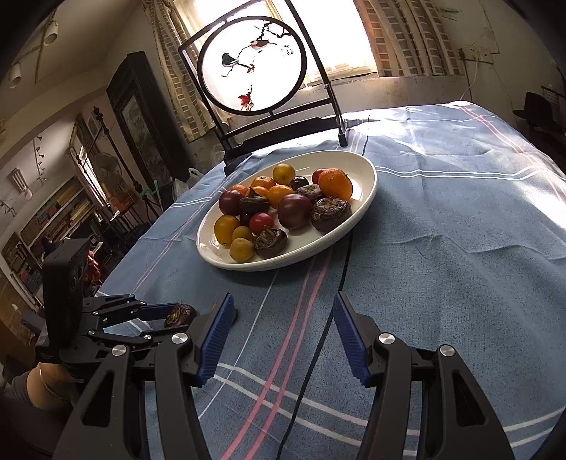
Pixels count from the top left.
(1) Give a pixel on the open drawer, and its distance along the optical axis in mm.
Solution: no open drawer in view
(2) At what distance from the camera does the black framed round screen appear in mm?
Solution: 432 mm
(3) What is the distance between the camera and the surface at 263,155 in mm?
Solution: 591 mm
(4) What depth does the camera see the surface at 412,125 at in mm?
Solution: 411 mm
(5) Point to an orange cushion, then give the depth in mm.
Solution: not in this picture
